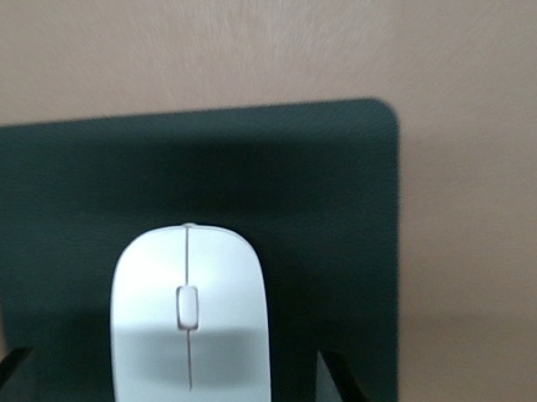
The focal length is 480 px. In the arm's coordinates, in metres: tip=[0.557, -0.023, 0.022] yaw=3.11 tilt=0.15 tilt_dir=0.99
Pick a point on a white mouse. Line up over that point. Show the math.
White mouse: at (190, 348)
Going straight down, the gripper lands at: (181, 346)
Gap right in the image ≈ 0.003 m
Gap up in the image ≈ -0.001 m
Image right, in the arm's axes = (cos(yaw), sin(yaw)) = (cos(3.11), sin(3.11)) = (-1.000, 0.032)
Image up, in the arm's axes = (-sin(yaw), cos(yaw)) = (-0.032, -1.000)
Move = gap right · image right + gap up · image up = 0.003 · (-1.000, 0.032) + (-0.001) · (-0.032, -1.000) = (-0.003, 0.001) m
Target = tip + move = (0.557, -0.023) + (-0.003, 0.001) = (0.554, -0.022) m
Distance to move = √((-0.003)² + 0.001²) = 0.003 m
Lined up before the move (within 0.02 m)? 0.003 < 0.02, so yes
